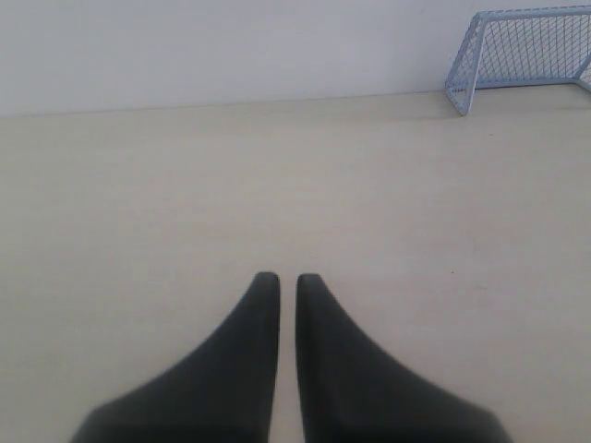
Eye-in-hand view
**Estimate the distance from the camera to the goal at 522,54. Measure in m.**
About 0.606 m.

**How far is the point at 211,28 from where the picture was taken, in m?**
0.616 m or so.

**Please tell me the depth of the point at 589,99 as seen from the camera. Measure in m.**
Around 0.592 m.

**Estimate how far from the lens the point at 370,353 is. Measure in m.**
It's roughly 0.083 m from the lens.

